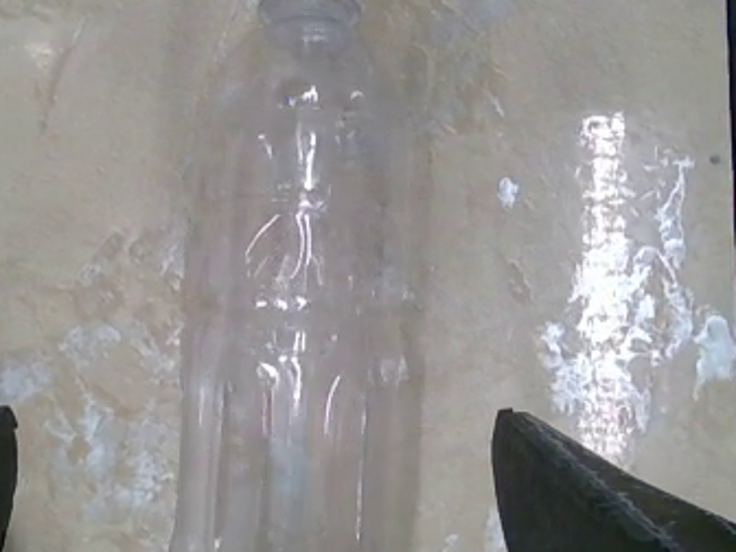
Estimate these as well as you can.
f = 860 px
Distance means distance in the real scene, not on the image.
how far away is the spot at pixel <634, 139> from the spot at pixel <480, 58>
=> Approximately 5.8 centimetres.
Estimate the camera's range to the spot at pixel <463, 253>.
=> Approximately 28.6 centimetres.
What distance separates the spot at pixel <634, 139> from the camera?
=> Approximately 28.9 centimetres.
